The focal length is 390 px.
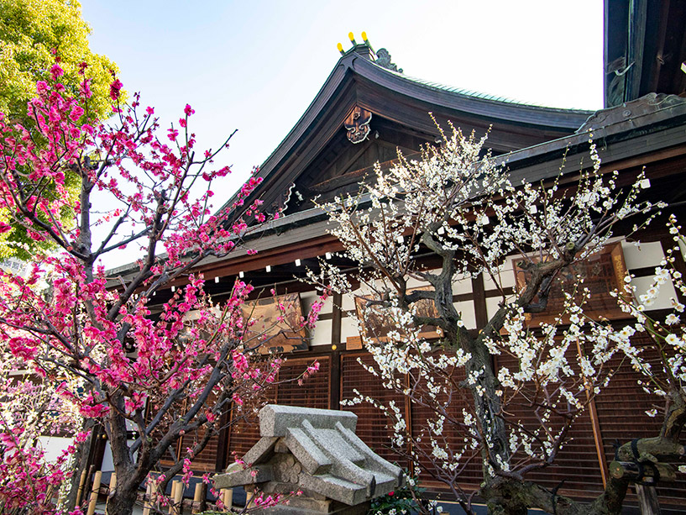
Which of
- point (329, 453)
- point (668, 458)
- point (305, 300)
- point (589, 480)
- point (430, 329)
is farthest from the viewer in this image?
point (305, 300)

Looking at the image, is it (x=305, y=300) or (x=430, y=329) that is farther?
(x=305, y=300)

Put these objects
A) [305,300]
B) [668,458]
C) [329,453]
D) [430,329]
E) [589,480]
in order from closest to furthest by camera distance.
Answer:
[668,458] → [329,453] → [589,480] → [430,329] → [305,300]

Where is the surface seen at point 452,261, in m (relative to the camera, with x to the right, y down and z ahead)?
(1.31, 0.05, 4.76)

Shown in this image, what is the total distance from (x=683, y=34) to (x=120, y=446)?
27.4 feet

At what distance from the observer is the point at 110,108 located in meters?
11.2

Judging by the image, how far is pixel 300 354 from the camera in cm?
789

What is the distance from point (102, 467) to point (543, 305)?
9581 millimetres

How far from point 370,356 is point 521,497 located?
3.87m

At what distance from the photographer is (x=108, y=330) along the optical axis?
290cm

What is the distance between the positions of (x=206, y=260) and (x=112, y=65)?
8089 mm

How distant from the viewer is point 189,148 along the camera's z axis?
3.60 m

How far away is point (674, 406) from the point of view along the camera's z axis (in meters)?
2.50

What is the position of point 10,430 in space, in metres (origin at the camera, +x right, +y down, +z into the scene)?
(-4.96, 2.58, 5.75)

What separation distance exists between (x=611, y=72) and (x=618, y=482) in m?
8.16

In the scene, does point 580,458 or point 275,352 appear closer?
point 580,458

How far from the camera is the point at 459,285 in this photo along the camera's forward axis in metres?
6.97

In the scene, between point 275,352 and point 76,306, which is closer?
point 76,306

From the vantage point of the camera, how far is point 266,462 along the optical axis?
320cm

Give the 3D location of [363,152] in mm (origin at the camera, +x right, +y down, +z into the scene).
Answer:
(462, -2437, 9129)

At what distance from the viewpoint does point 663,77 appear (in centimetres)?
651

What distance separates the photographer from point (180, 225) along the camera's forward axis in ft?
13.8

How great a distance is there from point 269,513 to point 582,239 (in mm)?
3751
